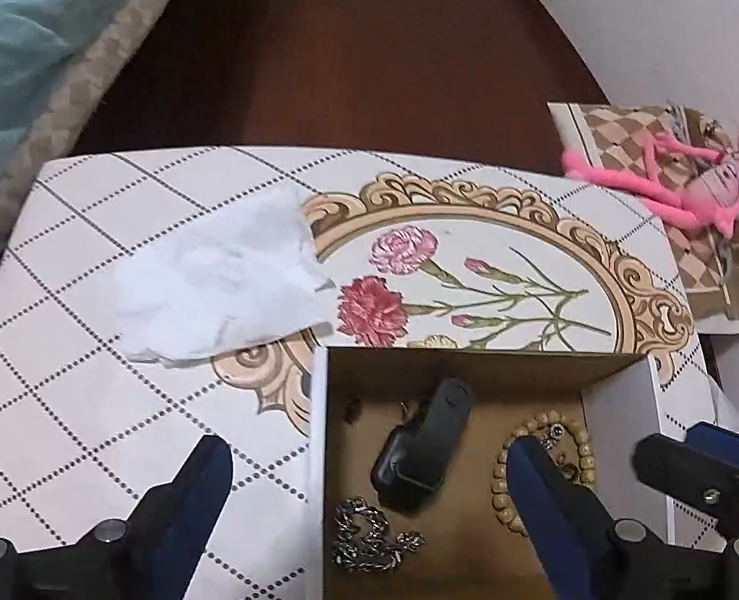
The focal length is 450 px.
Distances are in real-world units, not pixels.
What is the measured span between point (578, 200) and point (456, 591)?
0.310 m

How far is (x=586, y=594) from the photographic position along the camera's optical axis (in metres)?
0.063

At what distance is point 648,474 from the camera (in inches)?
4.91

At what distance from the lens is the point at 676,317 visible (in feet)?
1.000

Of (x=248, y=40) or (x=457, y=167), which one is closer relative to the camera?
(x=457, y=167)

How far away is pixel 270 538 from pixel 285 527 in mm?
10

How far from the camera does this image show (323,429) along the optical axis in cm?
16.8

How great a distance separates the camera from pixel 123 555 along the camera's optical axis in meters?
0.062

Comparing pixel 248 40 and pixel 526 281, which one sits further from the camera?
pixel 248 40

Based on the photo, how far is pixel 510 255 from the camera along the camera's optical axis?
0.305 metres

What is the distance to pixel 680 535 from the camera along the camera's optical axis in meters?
0.227

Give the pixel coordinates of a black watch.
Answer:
(425, 445)

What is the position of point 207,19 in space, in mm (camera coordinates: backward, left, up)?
(-1121, 501, 887)

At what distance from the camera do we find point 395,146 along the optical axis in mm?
955

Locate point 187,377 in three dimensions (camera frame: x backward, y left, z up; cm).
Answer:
(-23.8, 10.5, -4.4)

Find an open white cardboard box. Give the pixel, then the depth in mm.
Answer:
[316, 480], 159 mm

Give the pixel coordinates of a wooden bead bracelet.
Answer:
(570, 434)

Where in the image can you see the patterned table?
[74, 409]

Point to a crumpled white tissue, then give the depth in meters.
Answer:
(219,287), 0.256 meters

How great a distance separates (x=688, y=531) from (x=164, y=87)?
50.10 inches

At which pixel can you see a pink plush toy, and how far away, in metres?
(696, 178), 0.665 metres

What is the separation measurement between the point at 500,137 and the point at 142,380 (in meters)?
1.022

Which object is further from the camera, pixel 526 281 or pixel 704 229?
pixel 704 229
